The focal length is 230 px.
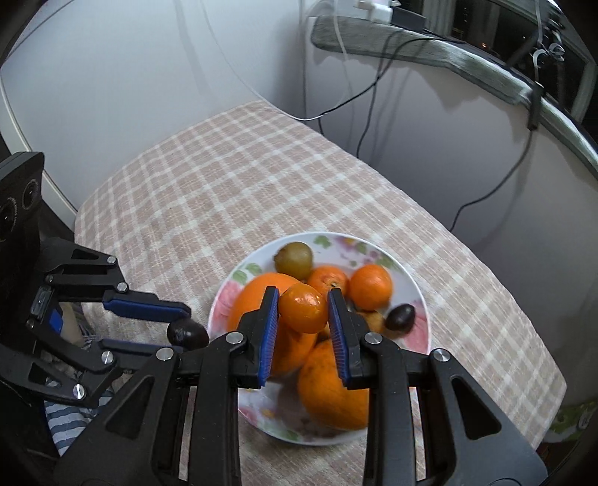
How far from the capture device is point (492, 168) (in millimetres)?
257

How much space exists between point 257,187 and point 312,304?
0.215m

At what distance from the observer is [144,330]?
185mm

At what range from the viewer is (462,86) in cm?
22.2

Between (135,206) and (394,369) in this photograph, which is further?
(135,206)

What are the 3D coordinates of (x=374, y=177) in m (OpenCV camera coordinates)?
(0.102, -0.081, 0.299)

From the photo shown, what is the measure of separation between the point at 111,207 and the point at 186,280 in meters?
0.225

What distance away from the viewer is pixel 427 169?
37.7 centimetres

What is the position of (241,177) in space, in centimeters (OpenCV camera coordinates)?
(-8.1, -8.1, 30.3)

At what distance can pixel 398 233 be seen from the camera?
0.809 ft

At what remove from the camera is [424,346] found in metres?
0.150

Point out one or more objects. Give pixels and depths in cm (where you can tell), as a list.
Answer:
- striped sleeve (67,418)
- dark fruit (400,317): 15.6 cm
- greenish fruit (294,256): 17.9 cm
- beige checked cloth (231,179): 30.3 cm
- small orange (303,307): 10.9 cm

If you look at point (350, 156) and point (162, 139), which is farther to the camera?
point (162, 139)

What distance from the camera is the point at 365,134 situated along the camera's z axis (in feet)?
1.496

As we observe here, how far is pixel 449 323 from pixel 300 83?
0.592m

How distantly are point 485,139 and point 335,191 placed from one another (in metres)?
0.259

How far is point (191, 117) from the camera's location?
0.391 metres

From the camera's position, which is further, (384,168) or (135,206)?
(384,168)
